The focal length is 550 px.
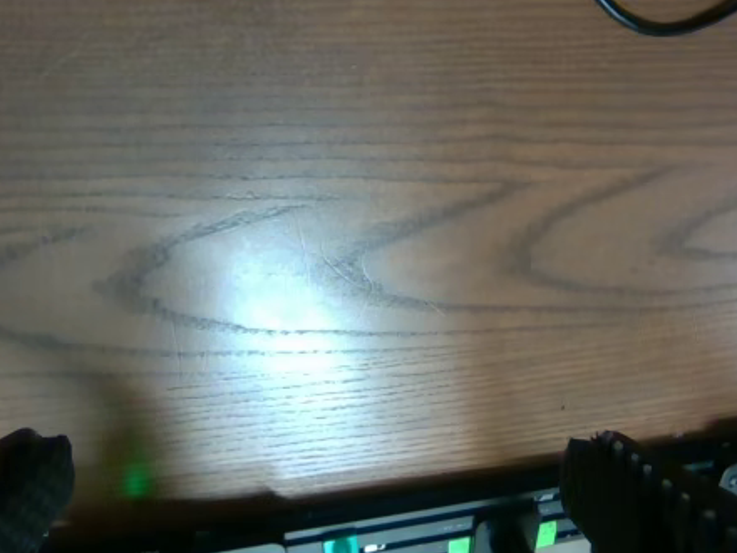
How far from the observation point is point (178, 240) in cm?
25.7

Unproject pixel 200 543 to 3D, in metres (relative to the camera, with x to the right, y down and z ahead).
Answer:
(-0.103, 0.163, 0.324)

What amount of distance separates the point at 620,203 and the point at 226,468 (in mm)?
274

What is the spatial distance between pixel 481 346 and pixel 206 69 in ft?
0.703

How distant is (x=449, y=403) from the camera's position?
34.5cm

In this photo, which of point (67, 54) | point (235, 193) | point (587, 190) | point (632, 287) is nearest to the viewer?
point (67, 54)

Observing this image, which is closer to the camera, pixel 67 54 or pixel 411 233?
pixel 67 54

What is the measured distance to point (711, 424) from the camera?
0.413 meters

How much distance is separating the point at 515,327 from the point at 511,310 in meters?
0.013

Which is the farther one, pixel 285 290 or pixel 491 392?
pixel 491 392

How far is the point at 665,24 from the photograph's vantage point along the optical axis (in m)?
0.268

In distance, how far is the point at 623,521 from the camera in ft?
0.291

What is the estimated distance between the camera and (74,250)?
246 millimetres

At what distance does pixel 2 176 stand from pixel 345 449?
24.2cm

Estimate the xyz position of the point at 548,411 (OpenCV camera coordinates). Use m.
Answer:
(0.117, 0.088, 0.368)

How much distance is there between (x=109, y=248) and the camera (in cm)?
25.0

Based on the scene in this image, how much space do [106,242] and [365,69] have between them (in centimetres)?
14.5

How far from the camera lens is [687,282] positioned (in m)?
0.346

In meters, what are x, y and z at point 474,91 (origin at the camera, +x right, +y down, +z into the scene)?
(0.050, -0.087, 0.260)

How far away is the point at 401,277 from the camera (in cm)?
29.6

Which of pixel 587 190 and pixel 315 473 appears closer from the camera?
pixel 587 190

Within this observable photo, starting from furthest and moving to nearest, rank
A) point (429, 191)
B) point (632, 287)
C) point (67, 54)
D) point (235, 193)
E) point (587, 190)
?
point (632, 287)
point (587, 190)
point (429, 191)
point (235, 193)
point (67, 54)

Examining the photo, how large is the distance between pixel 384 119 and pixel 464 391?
17.7cm
